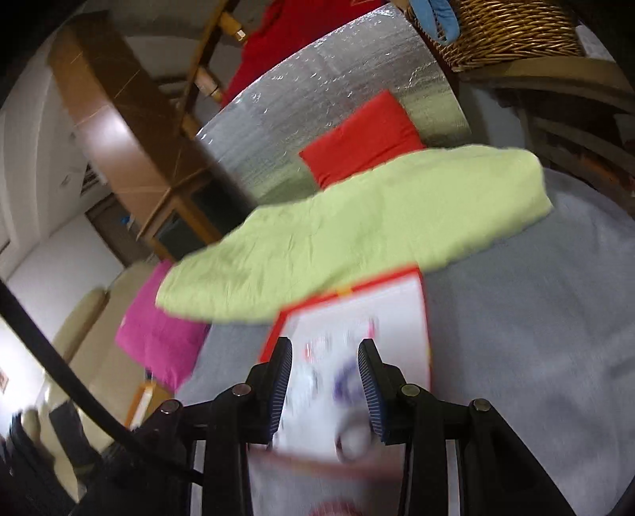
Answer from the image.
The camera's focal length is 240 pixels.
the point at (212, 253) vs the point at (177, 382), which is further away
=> point at (212, 253)
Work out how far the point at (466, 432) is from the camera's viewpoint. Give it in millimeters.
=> 62
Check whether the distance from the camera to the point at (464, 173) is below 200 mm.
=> No
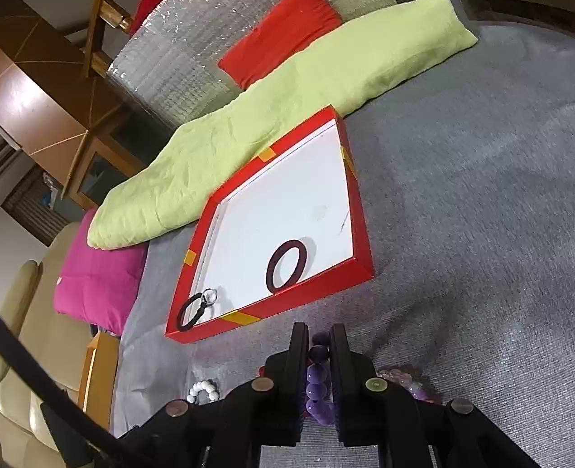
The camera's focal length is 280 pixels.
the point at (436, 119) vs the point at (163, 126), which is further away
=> point at (163, 126)
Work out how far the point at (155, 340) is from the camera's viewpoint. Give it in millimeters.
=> 393
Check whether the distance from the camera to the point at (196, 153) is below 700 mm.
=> Yes
